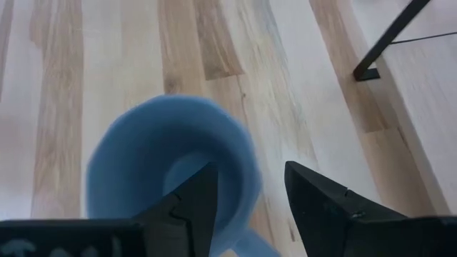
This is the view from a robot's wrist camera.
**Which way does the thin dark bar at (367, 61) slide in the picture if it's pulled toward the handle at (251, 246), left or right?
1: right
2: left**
2

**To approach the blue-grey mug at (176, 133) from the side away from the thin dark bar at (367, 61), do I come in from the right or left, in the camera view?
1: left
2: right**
1

